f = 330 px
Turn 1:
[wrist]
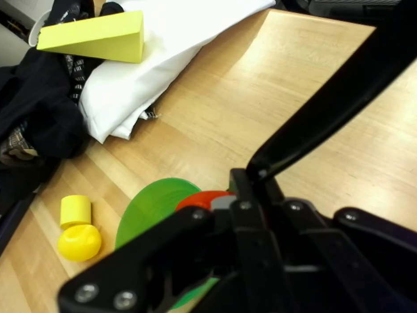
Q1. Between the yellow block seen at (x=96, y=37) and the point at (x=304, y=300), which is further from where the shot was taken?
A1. yellow block seen at (x=96, y=37)

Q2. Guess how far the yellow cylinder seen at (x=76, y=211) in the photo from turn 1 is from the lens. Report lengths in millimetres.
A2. 407

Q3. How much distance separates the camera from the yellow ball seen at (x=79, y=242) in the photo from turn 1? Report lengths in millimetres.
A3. 376

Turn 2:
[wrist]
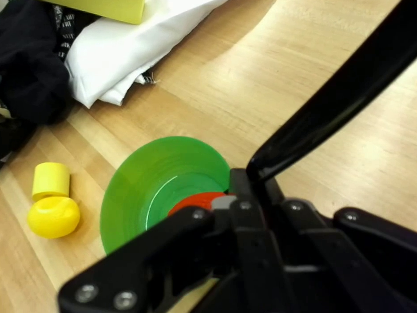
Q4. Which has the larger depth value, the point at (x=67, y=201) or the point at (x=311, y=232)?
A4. point at (x=67, y=201)

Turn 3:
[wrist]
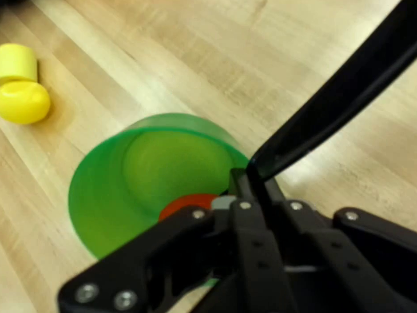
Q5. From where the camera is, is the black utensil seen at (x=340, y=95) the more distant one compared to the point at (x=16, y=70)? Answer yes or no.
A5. No.

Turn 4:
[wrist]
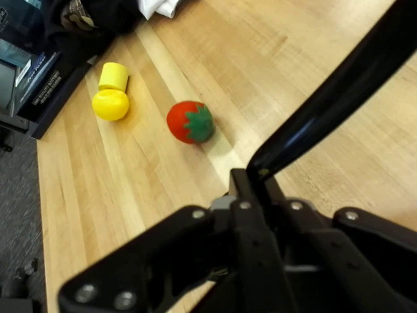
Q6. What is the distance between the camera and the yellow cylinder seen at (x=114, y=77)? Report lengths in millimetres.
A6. 449

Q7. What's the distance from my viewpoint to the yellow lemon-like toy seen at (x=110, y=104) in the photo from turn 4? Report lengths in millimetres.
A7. 423

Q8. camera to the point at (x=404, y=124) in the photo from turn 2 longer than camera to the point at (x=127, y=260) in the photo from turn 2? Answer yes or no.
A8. Yes.

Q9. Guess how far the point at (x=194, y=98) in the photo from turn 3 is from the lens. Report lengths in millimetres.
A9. 271

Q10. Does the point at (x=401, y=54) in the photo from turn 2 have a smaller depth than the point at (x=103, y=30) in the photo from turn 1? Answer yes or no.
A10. Yes.

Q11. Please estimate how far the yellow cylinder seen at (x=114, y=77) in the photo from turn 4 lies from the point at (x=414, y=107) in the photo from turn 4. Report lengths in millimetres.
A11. 360

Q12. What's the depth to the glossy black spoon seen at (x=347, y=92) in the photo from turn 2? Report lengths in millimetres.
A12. 100

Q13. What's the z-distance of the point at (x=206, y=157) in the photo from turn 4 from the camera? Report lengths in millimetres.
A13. 330

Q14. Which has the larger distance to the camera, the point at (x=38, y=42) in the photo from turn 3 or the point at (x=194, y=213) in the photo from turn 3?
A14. point at (x=38, y=42) in the photo from turn 3

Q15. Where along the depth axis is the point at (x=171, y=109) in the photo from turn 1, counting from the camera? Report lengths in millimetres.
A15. 421

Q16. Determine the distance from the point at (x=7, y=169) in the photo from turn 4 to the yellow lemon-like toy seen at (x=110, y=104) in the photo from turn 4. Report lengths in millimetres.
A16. 3856

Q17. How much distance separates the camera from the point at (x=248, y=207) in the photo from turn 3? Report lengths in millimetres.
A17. 126

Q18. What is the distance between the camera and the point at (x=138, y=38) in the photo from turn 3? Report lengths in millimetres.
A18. 304

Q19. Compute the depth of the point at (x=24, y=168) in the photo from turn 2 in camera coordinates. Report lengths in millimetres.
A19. 432

